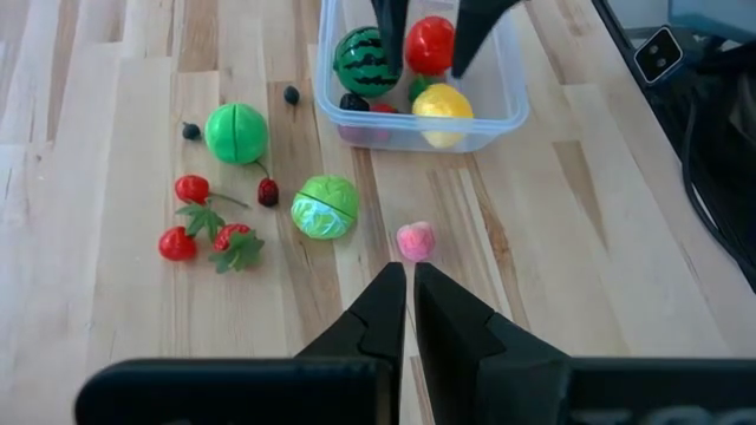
Q: Suppose each object is pasted where the other one was. Is the red ball at (429, 48) now to the right or left of the green ball at (234, 128)?
A: Left.
Q: Suppose the green ball at (234, 128) stays put and the yellow fruit at (440, 102) gets nudged toward it. Seen from the camera, does the yellow fruit at (440, 102) slide left or right?
A: Left.
